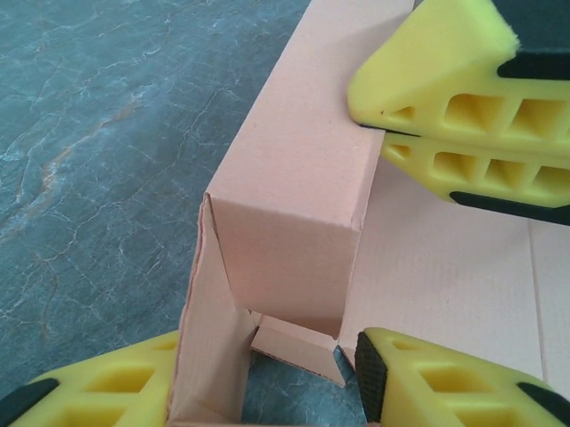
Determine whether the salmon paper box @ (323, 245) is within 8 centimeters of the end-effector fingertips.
yes
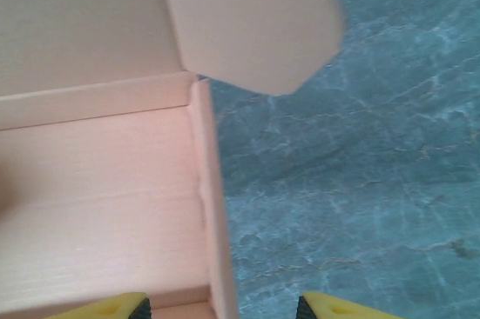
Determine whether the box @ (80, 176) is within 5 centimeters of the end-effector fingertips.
no
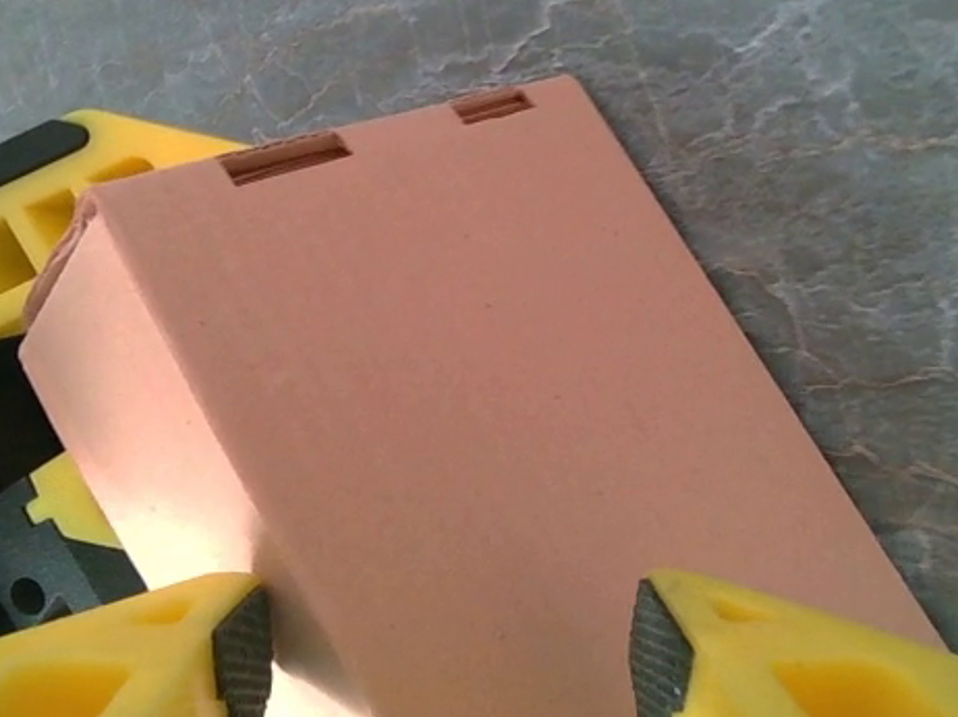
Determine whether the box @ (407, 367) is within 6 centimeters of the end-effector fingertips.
yes
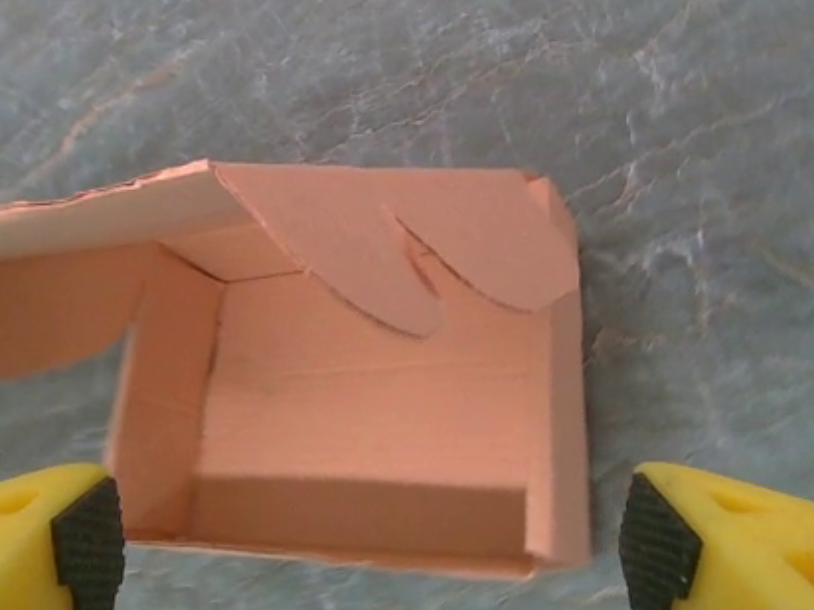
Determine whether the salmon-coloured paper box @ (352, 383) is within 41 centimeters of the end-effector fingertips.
yes
